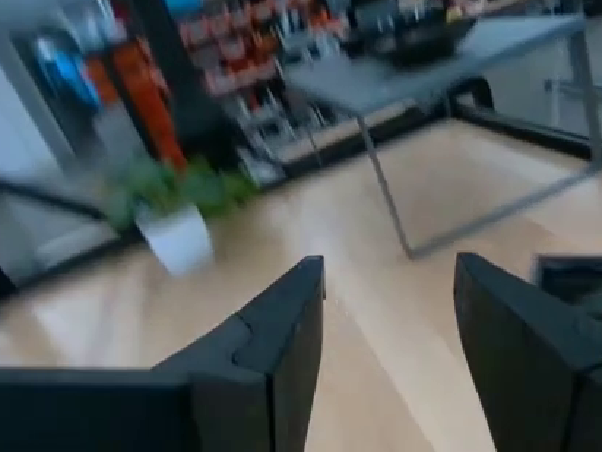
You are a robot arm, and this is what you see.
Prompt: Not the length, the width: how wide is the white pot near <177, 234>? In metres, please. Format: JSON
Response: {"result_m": 0.066}

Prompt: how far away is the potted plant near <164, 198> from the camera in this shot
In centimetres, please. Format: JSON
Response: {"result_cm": 54.9}

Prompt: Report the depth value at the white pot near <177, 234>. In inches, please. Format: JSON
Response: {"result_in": 21.7}

